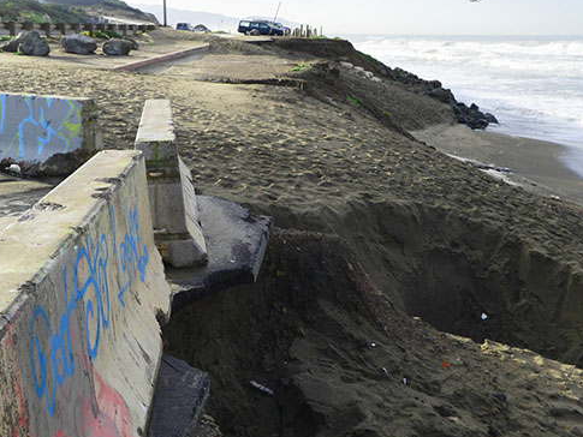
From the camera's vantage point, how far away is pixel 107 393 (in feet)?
8.06

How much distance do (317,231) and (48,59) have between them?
13.4m

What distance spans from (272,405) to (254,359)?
16.9 inches

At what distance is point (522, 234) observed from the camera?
26.0 feet

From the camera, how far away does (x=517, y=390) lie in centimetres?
491

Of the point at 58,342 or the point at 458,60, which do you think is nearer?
the point at 58,342

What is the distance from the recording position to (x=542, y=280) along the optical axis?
291 inches

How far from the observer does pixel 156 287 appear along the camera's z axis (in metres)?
3.79

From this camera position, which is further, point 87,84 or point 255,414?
point 87,84

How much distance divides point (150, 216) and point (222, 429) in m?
1.47

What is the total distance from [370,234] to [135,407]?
195 inches

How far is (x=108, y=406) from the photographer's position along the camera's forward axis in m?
2.43

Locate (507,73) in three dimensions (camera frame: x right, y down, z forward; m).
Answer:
(16.31, -10.93, 46.52)

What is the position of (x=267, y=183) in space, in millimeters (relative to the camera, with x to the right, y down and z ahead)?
(-295, -433, 7378)

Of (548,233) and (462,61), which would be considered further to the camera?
(462,61)

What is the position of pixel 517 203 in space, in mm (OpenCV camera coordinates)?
(3455, -229, 9418)

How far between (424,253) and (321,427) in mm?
3873

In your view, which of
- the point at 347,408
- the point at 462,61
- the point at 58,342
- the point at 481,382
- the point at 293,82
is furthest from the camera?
the point at 462,61

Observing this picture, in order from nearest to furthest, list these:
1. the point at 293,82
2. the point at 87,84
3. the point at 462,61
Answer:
the point at 87,84
the point at 293,82
the point at 462,61

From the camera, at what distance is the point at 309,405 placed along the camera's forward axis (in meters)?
4.12

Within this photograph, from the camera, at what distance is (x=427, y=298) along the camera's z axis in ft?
23.5

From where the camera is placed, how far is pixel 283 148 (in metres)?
9.05

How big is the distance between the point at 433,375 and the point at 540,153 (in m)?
15.0
